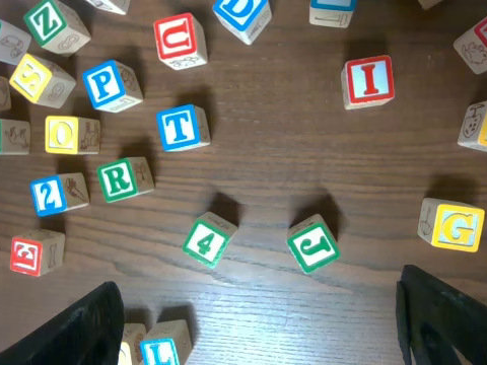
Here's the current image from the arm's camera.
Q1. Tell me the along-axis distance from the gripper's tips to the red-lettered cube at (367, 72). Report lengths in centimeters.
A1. Around 16.2 cm forward.

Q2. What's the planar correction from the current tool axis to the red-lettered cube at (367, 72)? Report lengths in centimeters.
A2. Move 7.9 cm right and 4.6 cm up.

